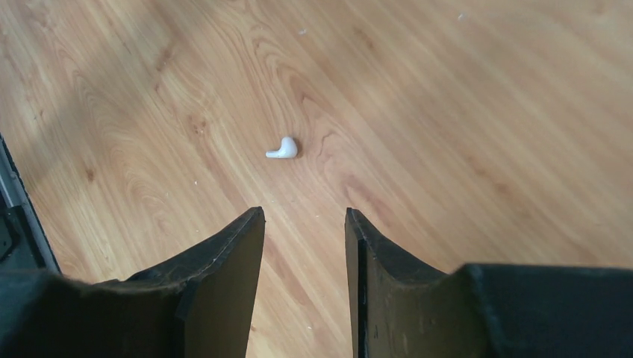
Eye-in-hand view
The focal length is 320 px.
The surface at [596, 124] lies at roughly 7.8in from the camera.
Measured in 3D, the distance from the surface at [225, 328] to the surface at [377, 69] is 8.8in.
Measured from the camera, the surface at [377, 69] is 9.9in away.
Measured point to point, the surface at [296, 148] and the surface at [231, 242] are 6.9in apart.
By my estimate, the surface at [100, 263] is 14.6in from the camera.
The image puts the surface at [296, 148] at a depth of 10.6in.
